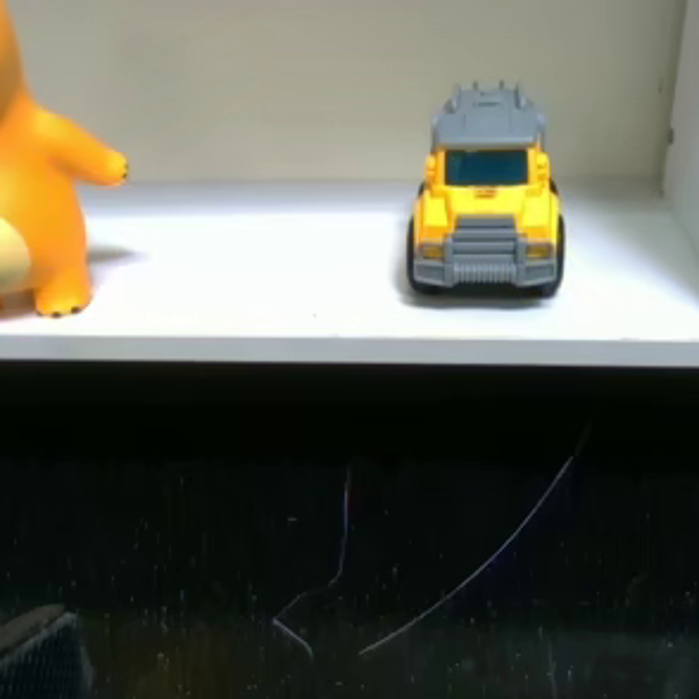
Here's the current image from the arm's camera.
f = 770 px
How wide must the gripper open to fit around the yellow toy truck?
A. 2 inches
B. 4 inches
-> A
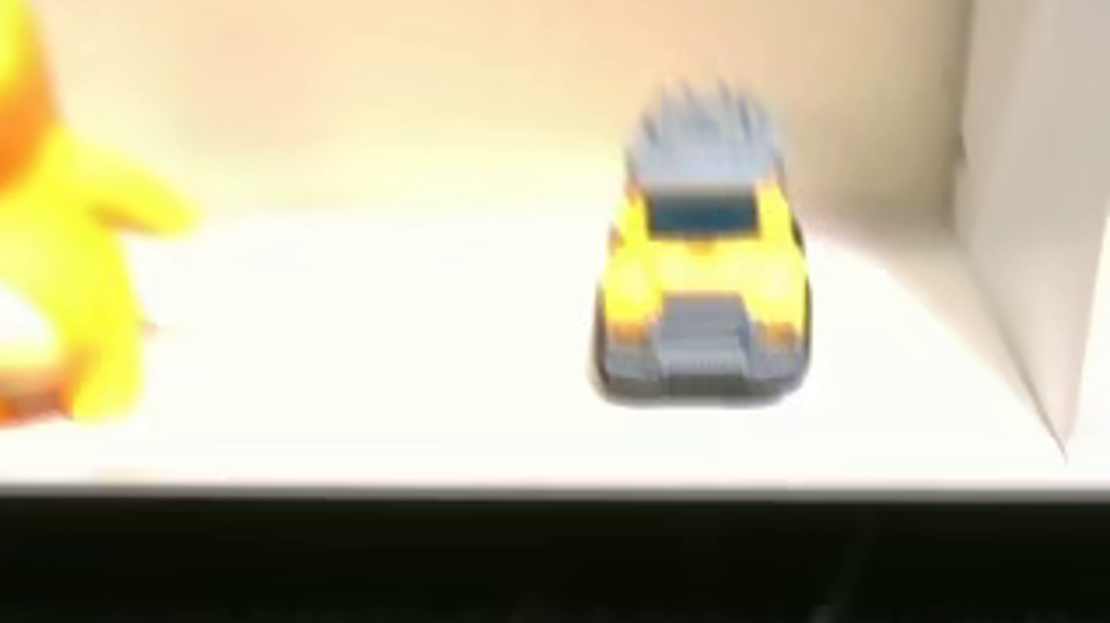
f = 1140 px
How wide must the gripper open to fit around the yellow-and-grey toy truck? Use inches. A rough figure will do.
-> 2 inches
